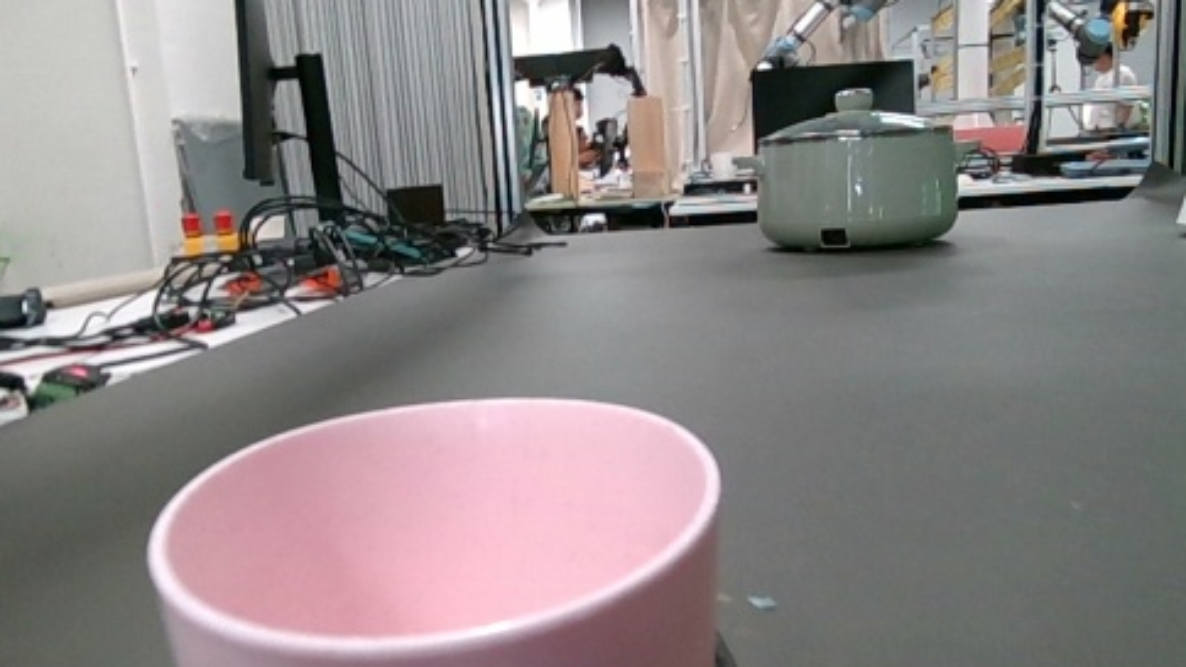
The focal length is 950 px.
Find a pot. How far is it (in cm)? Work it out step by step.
Pixel: (861, 175)
Edge pixels: (759, 175), (957, 162)
Apparent size = sqrt((957 - 759)^2 + (175 - 162)^2) = 198 px
True size: about 23.7 cm
Distance = focal length * true size / apparent size = 950 * 23.7 / 198 = 113.7 cm
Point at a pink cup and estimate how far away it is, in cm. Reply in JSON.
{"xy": [439, 614], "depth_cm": 15.0}
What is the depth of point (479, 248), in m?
1.59
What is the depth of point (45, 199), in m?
2.70
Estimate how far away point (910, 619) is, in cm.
24.8
